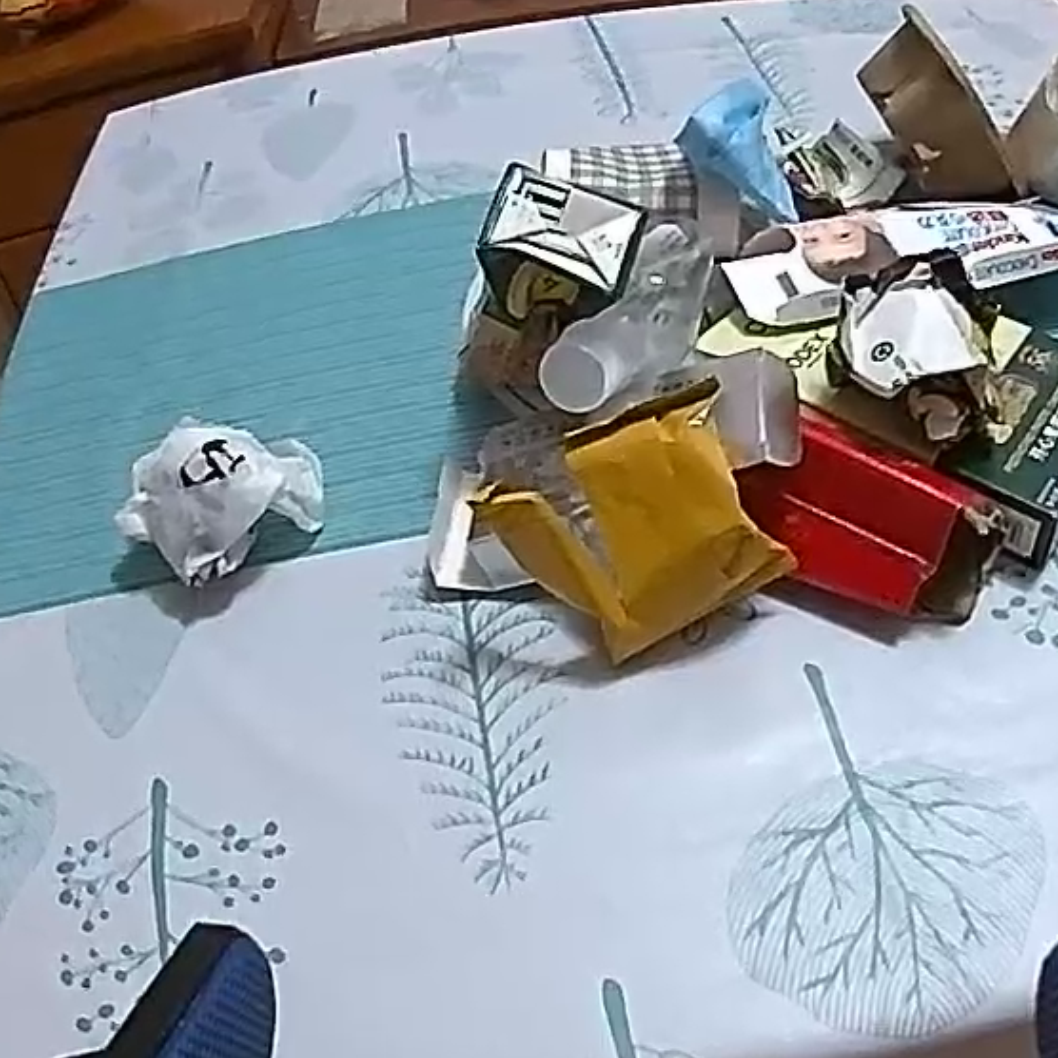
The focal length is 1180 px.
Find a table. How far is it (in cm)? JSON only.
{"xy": [503, 942], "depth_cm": 34.2}
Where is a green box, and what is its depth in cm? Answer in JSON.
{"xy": [1055, 429], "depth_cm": 41.4}
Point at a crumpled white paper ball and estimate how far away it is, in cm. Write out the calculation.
Pixel: (217, 495)
Edge pixels: (204, 587), (239, 427)
Size in pixels = √((239 - 204)² + (587 - 427)²) = 164 px
Physical size ≈ 6.0 cm
Depth = focal length · physical size / size in pixels = 1180 · 6.0 / 164 = 43.2 cm
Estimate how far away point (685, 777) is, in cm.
37.3
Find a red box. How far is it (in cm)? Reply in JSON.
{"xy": [874, 533], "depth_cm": 39.1}
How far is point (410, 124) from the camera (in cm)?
64.6
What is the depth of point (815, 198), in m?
0.54
